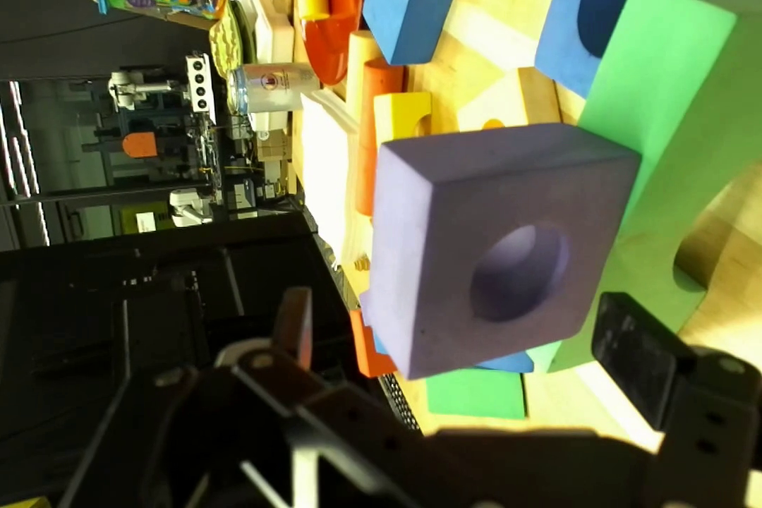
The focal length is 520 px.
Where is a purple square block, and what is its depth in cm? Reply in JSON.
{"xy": [450, 247], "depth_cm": 15.1}
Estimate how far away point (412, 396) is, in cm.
62.0
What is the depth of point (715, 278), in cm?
23.0
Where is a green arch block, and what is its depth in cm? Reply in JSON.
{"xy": [655, 92], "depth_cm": 15.9}
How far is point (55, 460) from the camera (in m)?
0.875
